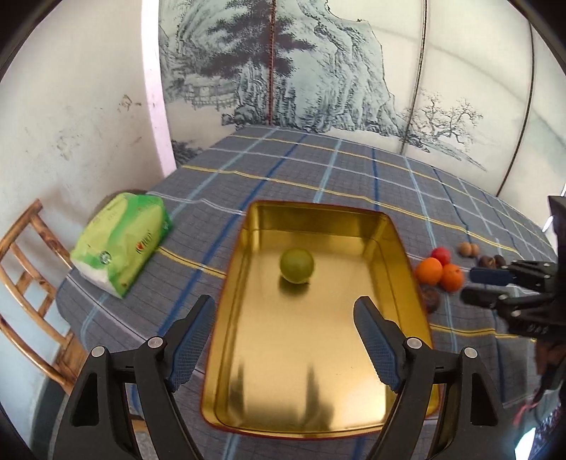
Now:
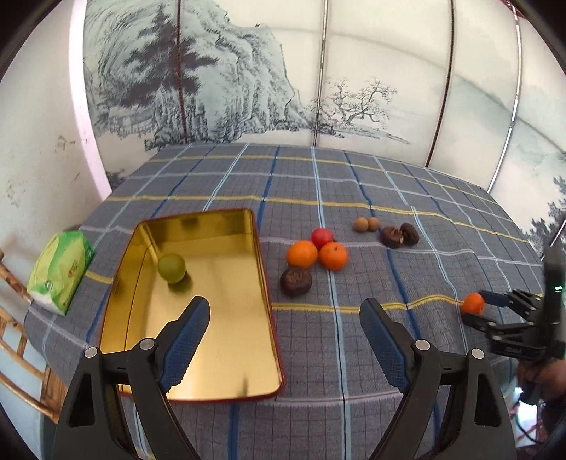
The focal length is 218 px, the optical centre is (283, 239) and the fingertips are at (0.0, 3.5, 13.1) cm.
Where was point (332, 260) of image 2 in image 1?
[452, 281]
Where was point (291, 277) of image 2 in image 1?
[425, 294]
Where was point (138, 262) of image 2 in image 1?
[243, 249]
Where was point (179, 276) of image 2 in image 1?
[306, 276]
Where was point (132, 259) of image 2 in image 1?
[241, 246]
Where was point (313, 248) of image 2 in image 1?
[441, 267]
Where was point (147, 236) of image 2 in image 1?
[258, 219]
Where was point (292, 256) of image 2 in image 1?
[422, 271]
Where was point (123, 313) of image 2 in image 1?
[228, 313]
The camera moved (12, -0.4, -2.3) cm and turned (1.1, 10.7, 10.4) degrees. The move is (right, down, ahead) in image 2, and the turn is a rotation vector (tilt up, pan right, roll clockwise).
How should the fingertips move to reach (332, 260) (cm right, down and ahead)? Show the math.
In image 1: (452, 281)
Lens distortion: too large to triangulate
Depth ~ 27.4 cm
Right of the camera = (x - centre x) * depth / focal length = (332 - 283) * 27.4 / 218 = 6.2 cm
Down from the camera = (y - centre y) * depth / focal length = (260 - 239) * 27.4 / 218 = 2.6 cm
From the fingertips = (right, down, depth) - fingertips = (6.2, 2.6, 27.4) - (0.0, 3.5, 13.1) = (6.2, -0.9, 14.3) cm
If I closed now, would that point be between the fingertips? no
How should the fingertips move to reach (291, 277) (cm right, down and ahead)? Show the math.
In image 1: (425, 294)
Lens distortion: too large to triangulate
Depth ~ 25.3 cm
Right of the camera = (x - centre x) * depth / focal length = (291 - 283) * 25.3 / 218 = 0.9 cm
Down from the camera = (y - centre y) * depth / focal length = (277 - 239) * 25.3 / 218 = 4.4 cm
From the fingertips = (right, down, depth) - fingertips = (0.9, 4.4, 25.3) - (0.0, 3.5, 13.1) = (0.9, 0.9, 12.2) cm
If I closed now, would that point be between the fingertips? no
